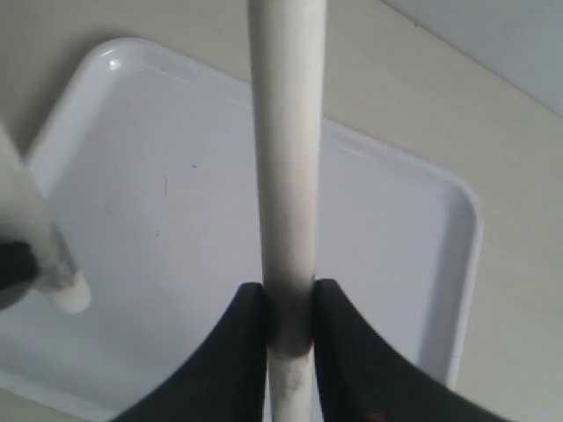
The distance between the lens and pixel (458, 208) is 28.7 centimeters.
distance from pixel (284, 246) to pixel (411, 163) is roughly 21.5 centimeters
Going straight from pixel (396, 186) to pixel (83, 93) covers 20.0 centimeters.
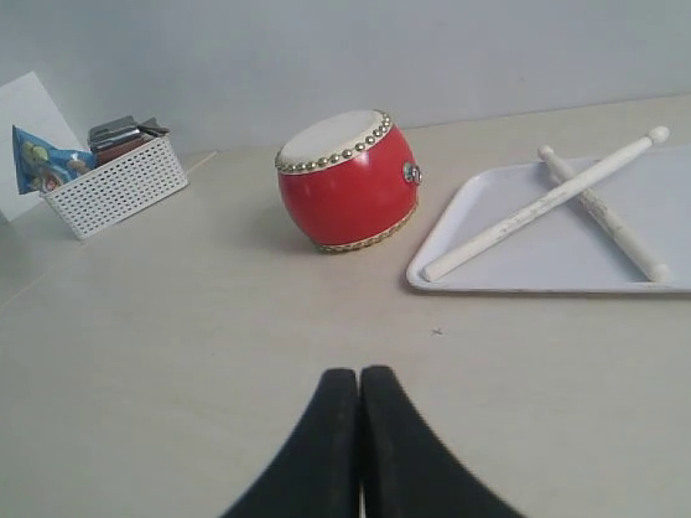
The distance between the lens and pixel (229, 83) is 102.4 centimeters.
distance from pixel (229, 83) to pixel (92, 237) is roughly 34.1 centimeters
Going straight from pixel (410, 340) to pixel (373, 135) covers 20.7 centimeters.
